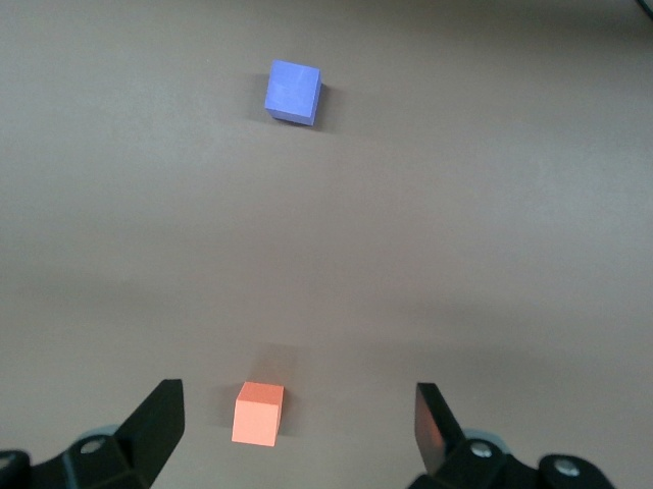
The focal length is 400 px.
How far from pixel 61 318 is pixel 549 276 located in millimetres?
735

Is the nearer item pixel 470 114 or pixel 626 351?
pixel 470 114

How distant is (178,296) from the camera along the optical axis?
23.16 inches

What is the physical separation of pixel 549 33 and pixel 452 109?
167 millimetres

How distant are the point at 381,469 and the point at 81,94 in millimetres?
719

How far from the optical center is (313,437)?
2.023 feet

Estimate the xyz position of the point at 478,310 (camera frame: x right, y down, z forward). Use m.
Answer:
(0.223, 0.096, 0.590)

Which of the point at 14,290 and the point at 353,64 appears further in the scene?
the point at 14,290

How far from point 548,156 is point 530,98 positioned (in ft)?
0.282

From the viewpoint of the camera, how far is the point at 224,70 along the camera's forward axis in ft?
1.794

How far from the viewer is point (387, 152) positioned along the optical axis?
1.840 ft

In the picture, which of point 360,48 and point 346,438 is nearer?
point 360,48

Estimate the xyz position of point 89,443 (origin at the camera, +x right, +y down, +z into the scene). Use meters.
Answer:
(-0.066, 0.054, 0.107)

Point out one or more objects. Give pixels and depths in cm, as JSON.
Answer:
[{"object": "orange block", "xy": [257, 417], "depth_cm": 55.2}]

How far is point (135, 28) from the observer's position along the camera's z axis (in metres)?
0.540

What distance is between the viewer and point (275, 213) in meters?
0.572

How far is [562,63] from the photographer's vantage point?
545mm

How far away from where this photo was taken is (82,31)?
541mm
